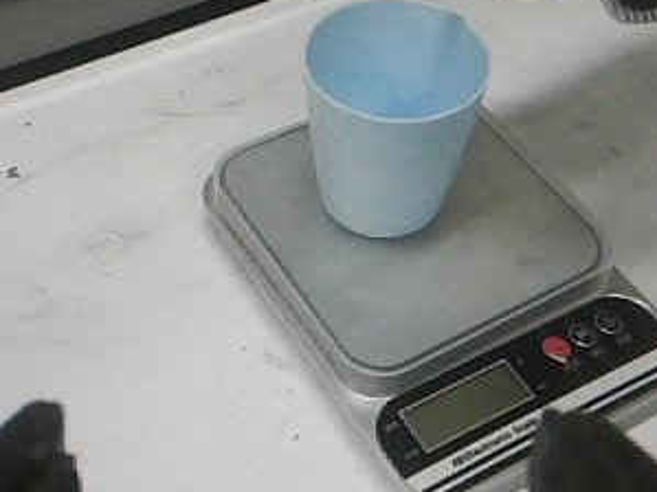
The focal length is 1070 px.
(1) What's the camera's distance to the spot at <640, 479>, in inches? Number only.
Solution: 4
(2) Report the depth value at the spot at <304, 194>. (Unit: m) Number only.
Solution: 0.49
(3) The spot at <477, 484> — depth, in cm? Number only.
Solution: 42
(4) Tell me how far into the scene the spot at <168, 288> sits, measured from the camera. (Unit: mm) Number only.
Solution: 497
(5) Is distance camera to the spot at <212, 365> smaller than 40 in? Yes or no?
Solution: yes
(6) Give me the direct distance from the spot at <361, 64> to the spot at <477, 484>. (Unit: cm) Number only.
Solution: 18
